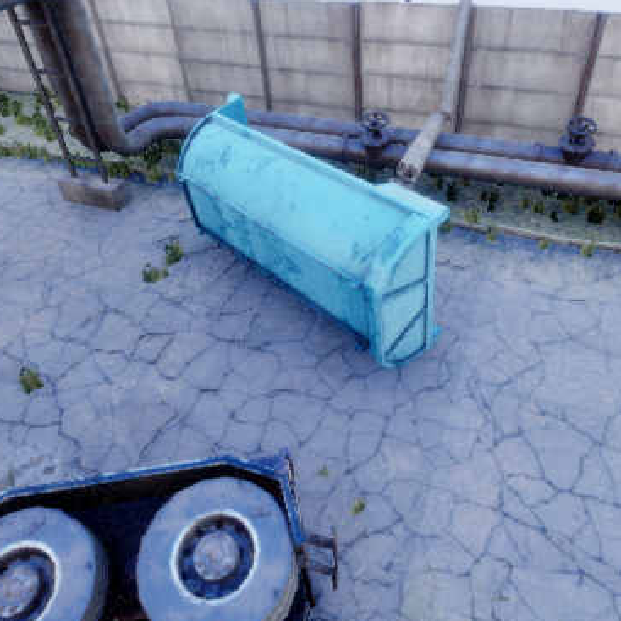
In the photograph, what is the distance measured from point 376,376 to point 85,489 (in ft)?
17.3

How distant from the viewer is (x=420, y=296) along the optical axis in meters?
8.57

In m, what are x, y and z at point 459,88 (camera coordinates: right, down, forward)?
(3.96, -5.88, 13.88)

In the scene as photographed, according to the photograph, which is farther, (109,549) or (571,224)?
(571,224)

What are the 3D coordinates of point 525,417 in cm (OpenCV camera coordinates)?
(338, 165, 846)

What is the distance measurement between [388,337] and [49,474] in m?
5.47

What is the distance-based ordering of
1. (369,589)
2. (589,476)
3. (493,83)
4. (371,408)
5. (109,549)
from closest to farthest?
(109,549) → (369,589) → (589,476) → (371,408) → (493,83)

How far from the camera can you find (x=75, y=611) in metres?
4.34

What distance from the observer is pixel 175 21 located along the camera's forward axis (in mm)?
15684

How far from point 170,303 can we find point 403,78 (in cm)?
879

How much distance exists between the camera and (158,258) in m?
12.0

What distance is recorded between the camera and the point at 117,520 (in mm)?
5377

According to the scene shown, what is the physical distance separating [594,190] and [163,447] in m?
9.93

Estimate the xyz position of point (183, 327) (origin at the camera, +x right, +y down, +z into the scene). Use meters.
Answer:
(-2.40, 0.29, 10.46)

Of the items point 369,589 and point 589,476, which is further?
point 589,476

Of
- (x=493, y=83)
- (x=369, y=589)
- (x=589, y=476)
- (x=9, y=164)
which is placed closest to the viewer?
(x=369, y=589)

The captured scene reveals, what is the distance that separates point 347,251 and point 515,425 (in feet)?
12.2

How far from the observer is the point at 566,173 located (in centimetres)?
1137

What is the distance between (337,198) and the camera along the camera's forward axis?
8549mm

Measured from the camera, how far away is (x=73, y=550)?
4606 mm

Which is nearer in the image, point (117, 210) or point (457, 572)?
point (457, 572)

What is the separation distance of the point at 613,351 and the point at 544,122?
7097mm

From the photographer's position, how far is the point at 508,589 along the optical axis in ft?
21.8
